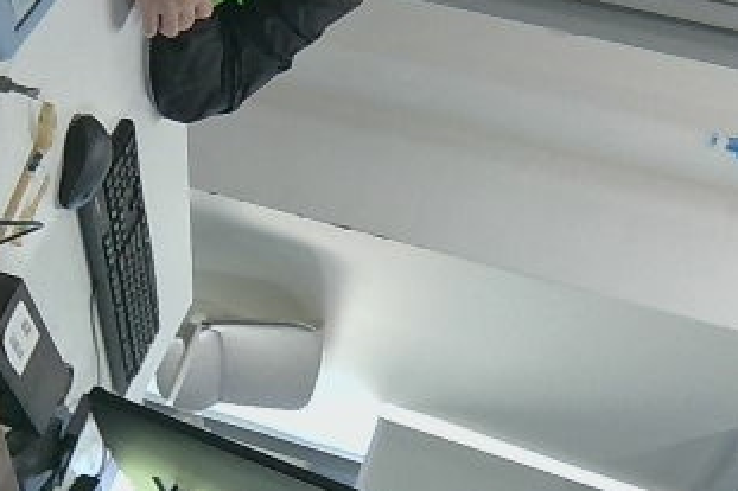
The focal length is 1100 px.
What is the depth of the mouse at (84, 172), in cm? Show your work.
Actual size: about 10.9 cm
Edge pixels: (80, 207), (92, 117)
Apparent size = sqrt((92 - 80)^2 + (207 - 117)^2) = 91 px
Depth = focal length * actual size / apparent size = 1100 * 10.9 / 91 = 131.8 cm
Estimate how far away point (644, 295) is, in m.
2.37
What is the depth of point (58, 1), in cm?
112.7
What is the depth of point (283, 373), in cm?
274.1
